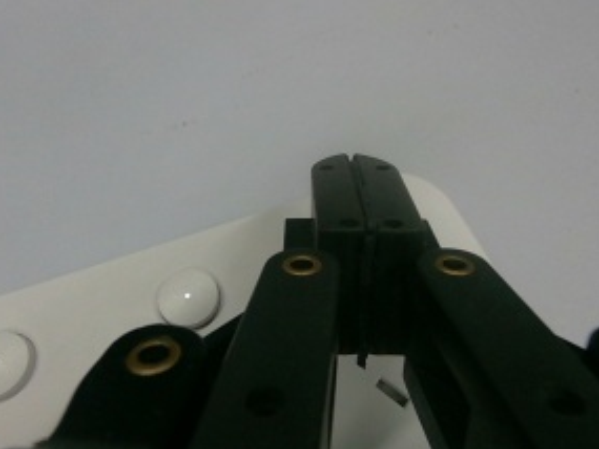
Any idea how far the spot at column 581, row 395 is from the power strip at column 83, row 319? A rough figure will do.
4 in
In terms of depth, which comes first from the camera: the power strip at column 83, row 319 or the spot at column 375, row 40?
the power strip at column 83, row 319
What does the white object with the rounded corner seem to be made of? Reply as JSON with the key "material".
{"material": "plastic"}
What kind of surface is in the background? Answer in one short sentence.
It is a plain, light grey surface.
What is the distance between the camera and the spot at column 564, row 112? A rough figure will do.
7 in
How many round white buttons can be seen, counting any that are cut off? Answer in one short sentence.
Two round white buttons can be seen.
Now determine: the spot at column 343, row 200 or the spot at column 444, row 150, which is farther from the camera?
the spot at column 444, row 150
